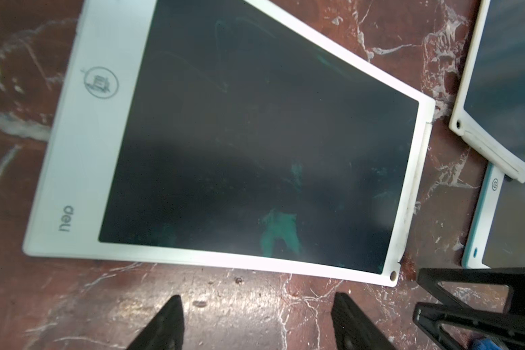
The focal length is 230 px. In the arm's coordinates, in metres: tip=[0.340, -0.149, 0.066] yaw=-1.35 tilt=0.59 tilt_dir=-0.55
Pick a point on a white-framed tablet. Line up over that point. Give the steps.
White-framed tablet: pixel (237, 147)
Spot straight below the gripper: (224, 257)
Gap right in the image ≈ 0.008 m
Gap up in the image ≈ 0.063 m
Image right, in the arm's axes = (cos(yaw), sin(yaw)) = (cos(-1.35), sin(-1.35)) = (0.219, -0.976)
Image up, in the arm's axes = (-sin(yaw), cos(yaw)) = (0.976, 0.219)
Move = gap right · image right + gap up · image up = 0.008 · (0.219, -0.976) + 0.063 · (0.976, 0.219) = (0.063, 0.006) m
New position = tip + move = (0.340, -0.149) + (0.063, 0.006) = (0.403, -0.143) m
Distance to move = √(0.063² + 0.006²) = 0.063 m
Lined up already (within 0.02 m)? 0.063 ≥ 0.02, so no
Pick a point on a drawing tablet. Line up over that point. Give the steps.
Drawing tablet: pixel (516, 236)
Spot straight below the gripper: (224, 257)
Gap right in the image ≈ 0.372 m
Gap up in the image ≈ -0.033 m, after correcting for the viewing angle (in raw pixels, the point is above the landing spot)
Image right, in the arm's axes = (cos(yaw), sin(yaw)) = (cos(-1.35), sin(-1.35)) = (0.219, -0.976)
Image up, in the arm's axes = (-sin(yaw), cos(yaw)) = (0.976, 0.219)
Move = gap right · image right + gap up · image up = 0.372 · (0.219, -0.976) + (-0.033) · (0.976, 0.219) = (0.049, -0.370) m
New position = tip + move = (0.340, -0.149) + (0.049, -0.370) = (0.389, -0.519) m
Distance to move = √(0.049² + (-0.370)²) = 0.373 m
Lined up already (within 0.02 m)? 0.373 ≥ 0.02, so no
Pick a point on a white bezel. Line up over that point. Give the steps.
White bezel: pixel (114, 24)
Spot straight below the gripper: (224, 257)
Gap right in the image ≈ -0.054 m
Gap up in the image ≈ 0.116 m
Image right, in the arm's axes = (cos(yaw), sin(yaw)) = (cos(-1.35), sin(-1.35)) = (0.219, -0.976)
Image up, in the arm's axes = (-sin(yaw), cos(yaw)) = (0.976, 0.219)
Move = gap right · image right + gap up · image up = -0.054 · (0.219, -0.976) + 0.116 · (0.976, 0.219) = (0.101, 0.078) m
New position = tip + move = (0.340, -0.149) + (0.101, 0.078) = (0.441, -0.071) m
Distance to move = √(0.101² + 0.078²) = 0.128 m
Lined up already (within 0.02 m)? 0.128 ≥ 0.02, so no
